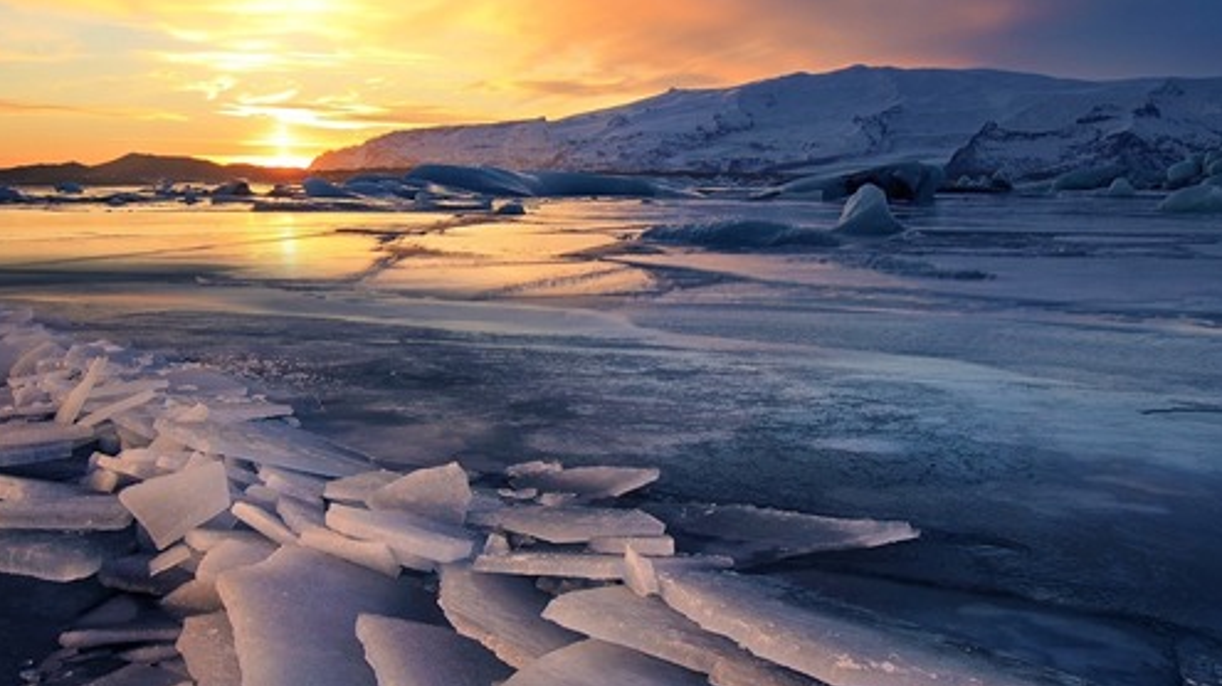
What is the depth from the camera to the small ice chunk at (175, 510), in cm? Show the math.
Edges: (136, 525), (227, 470)
True span across the view ≈ 19.8 cm
Span in pixels = sqrt((227 - 136)^2 + (525 - 470)^2) = 106 px
Focal length ≈ 1020 px
Depth = focal length * true span / span in pixels = 1020 * 19.8 / 106 = 190.5 cm
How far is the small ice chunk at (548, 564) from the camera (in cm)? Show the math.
Edges: (474, 560), (625, 568)
True span across the view ≈ 23.7 cm
Span in pixels = sqrt((625 - 474)^2 + (568 - 560)^2) = 151 px
Depth = focal length * true span / span in pixels = 1020 * 23.7 / 151 = 160.1 cm
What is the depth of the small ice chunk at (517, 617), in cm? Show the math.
Edges: (442, 568), (564, 647)
True span across the view ≈ 21.0 cm
Span in pixels = sqrt((564 - 442)^2 + (647 - 568)^2) = 145 px
Depth = focal length * true span / span in pixels = 1020 * 21.0 / 145 = 147.7 cm
